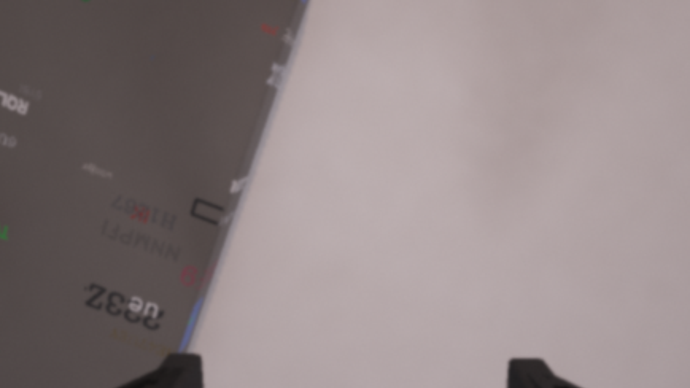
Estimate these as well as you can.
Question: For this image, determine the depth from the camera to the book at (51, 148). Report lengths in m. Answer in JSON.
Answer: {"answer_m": 0.132}

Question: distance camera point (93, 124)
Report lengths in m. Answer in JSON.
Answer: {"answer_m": 0.131}

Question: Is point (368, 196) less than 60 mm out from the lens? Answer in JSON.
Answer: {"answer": false}

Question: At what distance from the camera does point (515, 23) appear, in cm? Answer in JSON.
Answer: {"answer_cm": 13.5}

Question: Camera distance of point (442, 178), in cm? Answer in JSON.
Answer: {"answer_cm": 14.4}

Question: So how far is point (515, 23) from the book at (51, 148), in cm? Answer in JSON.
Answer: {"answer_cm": 15.4}

